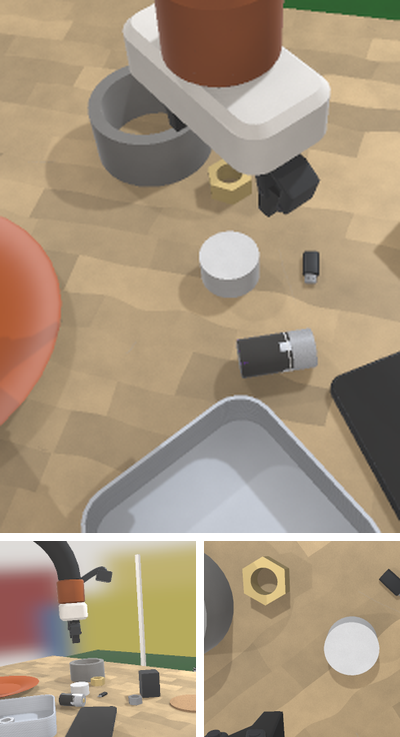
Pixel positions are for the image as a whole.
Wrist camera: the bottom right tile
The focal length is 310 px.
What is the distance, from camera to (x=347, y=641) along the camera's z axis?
23.6 cm

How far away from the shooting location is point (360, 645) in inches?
9.25

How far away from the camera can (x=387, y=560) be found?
0.778ft

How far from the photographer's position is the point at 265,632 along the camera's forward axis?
27.0cm

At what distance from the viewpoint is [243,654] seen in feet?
0.915

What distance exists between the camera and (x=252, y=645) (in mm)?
275
